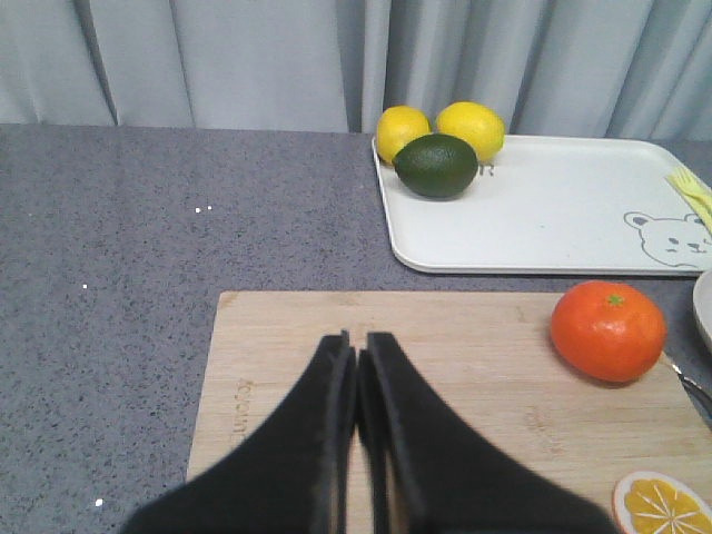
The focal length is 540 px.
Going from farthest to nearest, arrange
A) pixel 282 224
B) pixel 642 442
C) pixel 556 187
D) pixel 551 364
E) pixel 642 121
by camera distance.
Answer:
pixel 642 121, pixel 556 187, pixel 282 224, pixel 551 364, pixel 642 442

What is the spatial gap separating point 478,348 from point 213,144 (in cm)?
40.4

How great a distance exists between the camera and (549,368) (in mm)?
389

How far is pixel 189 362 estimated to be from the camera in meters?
0.384

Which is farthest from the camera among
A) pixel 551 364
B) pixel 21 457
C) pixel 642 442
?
pixel 551 364

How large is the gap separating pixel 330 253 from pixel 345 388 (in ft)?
1.296

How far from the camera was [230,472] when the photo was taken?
0.067 meters

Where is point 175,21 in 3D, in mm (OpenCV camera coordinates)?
(-197, -239, 595)

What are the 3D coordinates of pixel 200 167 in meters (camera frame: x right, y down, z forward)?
(-0.171, -0.082, 0.598)

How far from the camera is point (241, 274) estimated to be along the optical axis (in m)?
0.461

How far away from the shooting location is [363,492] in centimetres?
30.0

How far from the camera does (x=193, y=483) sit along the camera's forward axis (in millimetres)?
64

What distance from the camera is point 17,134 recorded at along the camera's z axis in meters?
0.621

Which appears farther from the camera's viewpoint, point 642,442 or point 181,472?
point 642,442

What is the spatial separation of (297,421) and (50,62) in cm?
64.6

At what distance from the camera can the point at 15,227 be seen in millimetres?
489

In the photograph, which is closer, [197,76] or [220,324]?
[220,324]

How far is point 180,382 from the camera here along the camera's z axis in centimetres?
37.0

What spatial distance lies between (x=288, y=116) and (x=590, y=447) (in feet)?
1.619

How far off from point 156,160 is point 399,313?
344 mm

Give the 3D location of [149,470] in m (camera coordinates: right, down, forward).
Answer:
(-0.121, 0.133, 0.320)

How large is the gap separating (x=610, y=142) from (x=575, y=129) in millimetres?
50

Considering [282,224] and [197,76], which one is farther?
[197,76]
